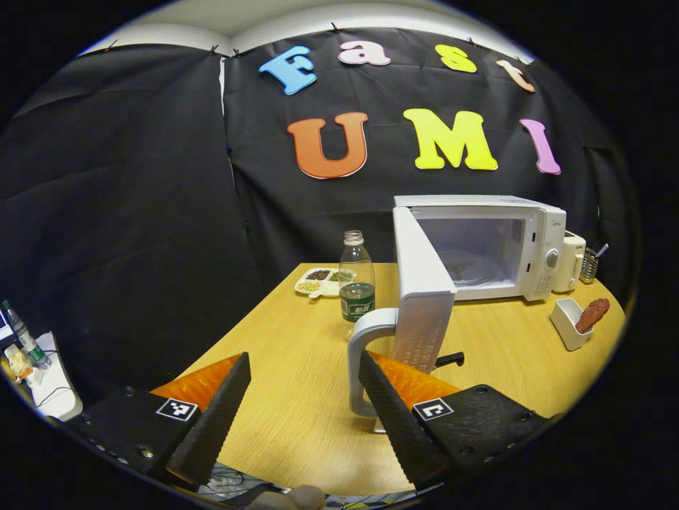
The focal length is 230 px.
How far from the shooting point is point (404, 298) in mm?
114

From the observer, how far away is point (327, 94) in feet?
2.16

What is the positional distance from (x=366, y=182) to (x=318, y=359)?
64.7cm

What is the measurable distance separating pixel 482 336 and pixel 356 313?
0.24 meters

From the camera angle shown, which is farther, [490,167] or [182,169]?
[490,167]

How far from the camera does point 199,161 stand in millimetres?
619

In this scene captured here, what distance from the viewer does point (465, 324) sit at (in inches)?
14.60

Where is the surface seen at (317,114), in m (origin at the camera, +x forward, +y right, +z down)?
(0.689, -0.060, -0.594)

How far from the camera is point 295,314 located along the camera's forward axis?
0.46m

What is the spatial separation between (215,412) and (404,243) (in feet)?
0.63

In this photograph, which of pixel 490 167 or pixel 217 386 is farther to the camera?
pixel 490 167

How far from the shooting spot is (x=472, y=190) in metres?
0.69

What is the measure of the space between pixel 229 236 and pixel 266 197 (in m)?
0.21

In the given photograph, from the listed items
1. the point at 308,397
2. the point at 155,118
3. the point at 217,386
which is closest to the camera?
the point at 217,386

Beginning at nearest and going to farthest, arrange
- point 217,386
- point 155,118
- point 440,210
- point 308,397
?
point 217,386 → point 308,397 → point 440,210 → point 155,118

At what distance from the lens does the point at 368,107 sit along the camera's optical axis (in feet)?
2.17

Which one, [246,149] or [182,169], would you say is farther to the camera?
[246,149]

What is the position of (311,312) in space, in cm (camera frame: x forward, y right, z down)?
(46.5, -5.8, 14.0)

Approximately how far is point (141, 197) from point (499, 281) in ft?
3.35

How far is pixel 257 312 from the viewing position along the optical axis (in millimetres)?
471

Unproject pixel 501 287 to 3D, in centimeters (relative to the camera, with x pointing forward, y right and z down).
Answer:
(40.6, 36.5, 7.9)

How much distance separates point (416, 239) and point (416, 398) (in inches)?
6.05

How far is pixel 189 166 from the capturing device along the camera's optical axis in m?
0.59
